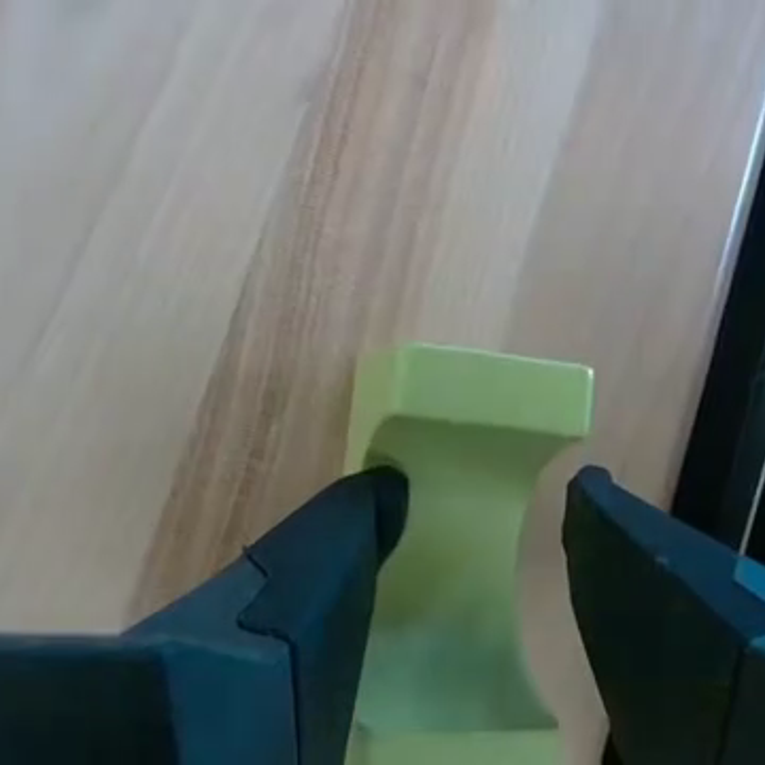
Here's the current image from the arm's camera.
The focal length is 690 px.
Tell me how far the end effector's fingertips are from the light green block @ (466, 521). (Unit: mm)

7

